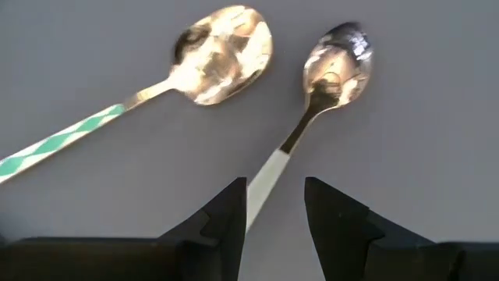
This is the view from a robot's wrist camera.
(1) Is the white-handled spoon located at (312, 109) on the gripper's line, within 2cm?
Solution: No.
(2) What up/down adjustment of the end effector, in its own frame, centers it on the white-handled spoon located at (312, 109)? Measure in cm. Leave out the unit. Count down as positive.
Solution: -3.0
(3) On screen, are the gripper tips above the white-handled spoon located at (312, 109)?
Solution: No.
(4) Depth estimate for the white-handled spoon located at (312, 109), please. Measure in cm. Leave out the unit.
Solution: 11.6
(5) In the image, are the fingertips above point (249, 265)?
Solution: Yes.
